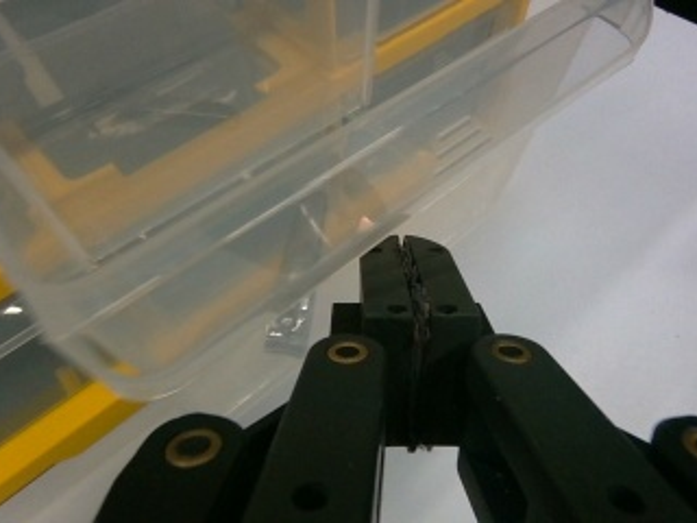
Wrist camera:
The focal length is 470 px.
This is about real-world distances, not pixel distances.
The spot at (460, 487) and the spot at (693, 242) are 21 centimetres apart.
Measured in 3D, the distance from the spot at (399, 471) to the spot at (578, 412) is 18 centimetres.
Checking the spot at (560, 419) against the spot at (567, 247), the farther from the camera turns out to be the spot at (567, 247).
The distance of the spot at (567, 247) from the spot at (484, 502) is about 25 centimetres.
